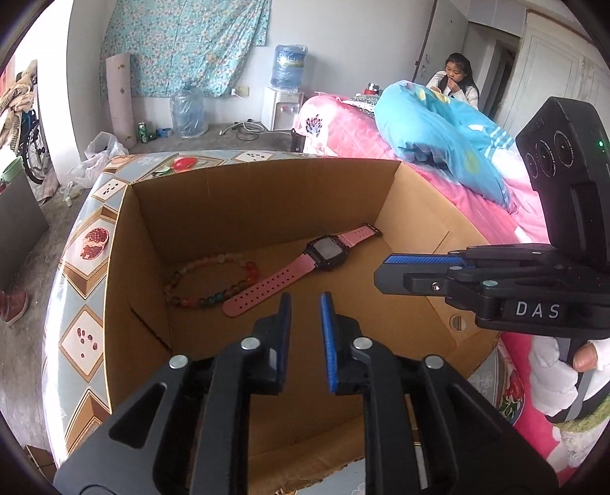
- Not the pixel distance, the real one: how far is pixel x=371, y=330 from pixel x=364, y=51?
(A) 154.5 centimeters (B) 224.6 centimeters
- (B)
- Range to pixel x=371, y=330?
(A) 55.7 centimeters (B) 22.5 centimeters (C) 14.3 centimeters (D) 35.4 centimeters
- (B)
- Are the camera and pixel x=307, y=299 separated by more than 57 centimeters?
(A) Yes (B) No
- (B)
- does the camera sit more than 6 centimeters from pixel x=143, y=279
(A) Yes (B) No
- (A)
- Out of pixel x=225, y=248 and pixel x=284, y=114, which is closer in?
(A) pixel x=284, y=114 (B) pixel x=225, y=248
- (B)
